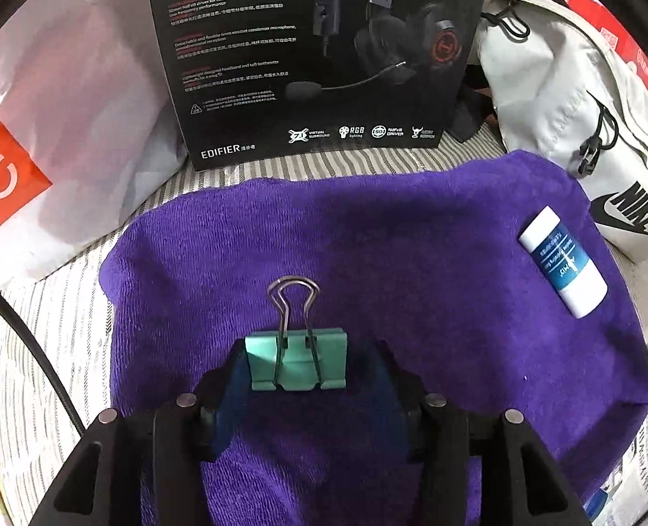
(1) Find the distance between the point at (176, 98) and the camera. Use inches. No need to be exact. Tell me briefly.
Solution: The distance from the camera to the point at (176, 98) is 5 inches.
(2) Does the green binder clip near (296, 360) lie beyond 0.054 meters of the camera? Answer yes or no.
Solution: yes
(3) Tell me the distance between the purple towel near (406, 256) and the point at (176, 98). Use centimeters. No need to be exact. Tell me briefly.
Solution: The straight-line distance between the purple towel near (406, 256) and the point at (176, 98) is 17 centimeters.
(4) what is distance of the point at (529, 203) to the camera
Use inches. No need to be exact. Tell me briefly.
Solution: From the viewpoint of this photo, the point at (529, 203) is 6 inches away.
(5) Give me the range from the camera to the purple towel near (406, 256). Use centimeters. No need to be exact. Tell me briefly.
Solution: The distance from the camera to the purple towel near (406, 256) is 15 centimeters.
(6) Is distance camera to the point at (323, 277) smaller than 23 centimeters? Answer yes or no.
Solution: yes
